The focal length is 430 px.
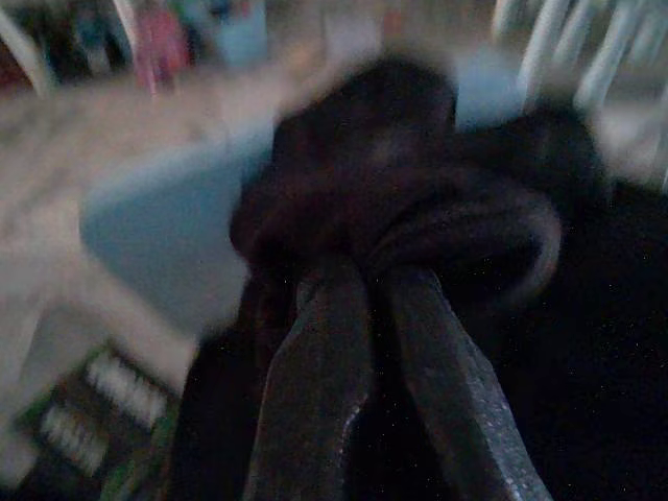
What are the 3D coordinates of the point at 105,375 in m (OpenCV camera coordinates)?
(-0.366, 0.199, 0.668)

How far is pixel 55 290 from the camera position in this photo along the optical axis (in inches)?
36.42

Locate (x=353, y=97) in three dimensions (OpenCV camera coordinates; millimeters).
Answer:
(9, -93, 261)

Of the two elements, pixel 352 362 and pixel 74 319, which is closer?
pixel 352 362

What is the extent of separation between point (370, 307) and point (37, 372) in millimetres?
967

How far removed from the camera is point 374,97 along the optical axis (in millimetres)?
260

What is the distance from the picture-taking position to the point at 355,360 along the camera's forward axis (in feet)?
0.19

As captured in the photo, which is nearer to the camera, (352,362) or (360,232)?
(352,362)

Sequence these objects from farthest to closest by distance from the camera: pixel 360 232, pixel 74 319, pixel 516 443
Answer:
pixel 74 319, pixel 360 232, pixel 516 443

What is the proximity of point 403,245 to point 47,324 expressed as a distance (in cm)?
101.4

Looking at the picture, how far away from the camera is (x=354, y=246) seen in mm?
87

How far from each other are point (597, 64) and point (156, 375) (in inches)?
51.41

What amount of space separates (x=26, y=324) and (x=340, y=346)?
1.05 metres

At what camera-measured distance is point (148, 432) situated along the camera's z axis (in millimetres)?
618

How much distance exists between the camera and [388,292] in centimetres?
7.5

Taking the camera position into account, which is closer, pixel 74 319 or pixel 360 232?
pixel 360 232

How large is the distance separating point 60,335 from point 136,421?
1.178 ft

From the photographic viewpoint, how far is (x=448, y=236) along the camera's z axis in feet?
0.27

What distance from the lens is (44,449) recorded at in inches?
23.39

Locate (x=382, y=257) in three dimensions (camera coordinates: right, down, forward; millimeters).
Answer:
(8, 2, 81)

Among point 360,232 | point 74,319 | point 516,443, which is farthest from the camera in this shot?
point 74,319

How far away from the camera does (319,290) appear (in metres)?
0.07
